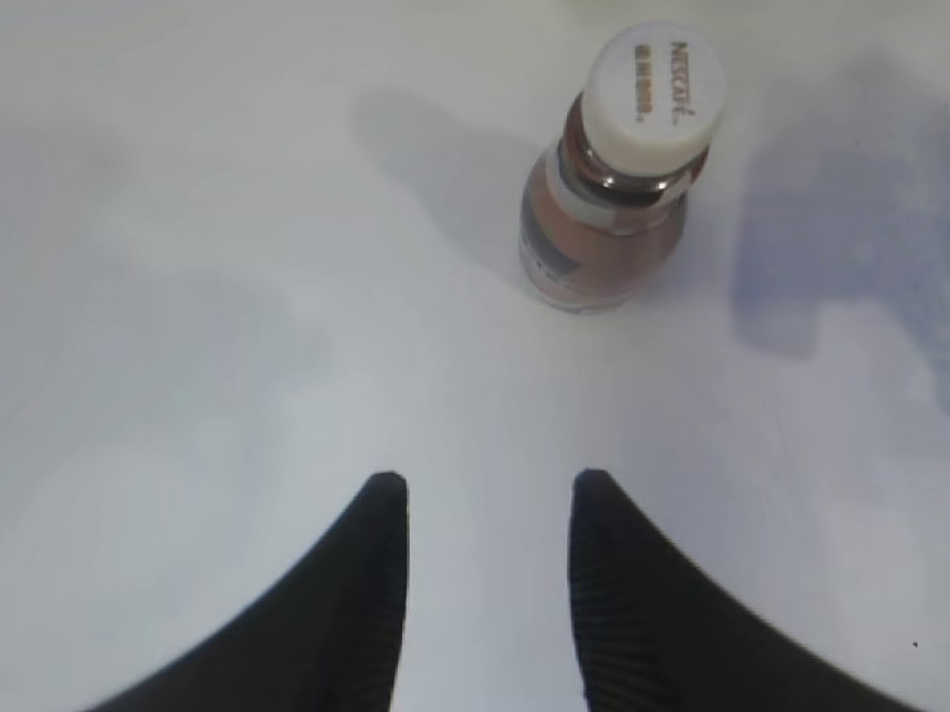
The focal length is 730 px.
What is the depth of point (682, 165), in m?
0.175
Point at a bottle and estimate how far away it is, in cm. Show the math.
Pixel: (604, 192)
Edges: (556, 145), (685, 188)
Size in the image = √((685 - 556)² + (188 - 145)²) = 136 px
True size ≈ 3.8 cm
Depth = focal length × true size / size in the image = 730 × 3.8 / 136 = 20.4 cm
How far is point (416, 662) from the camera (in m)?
0.309
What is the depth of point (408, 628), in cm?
31.1
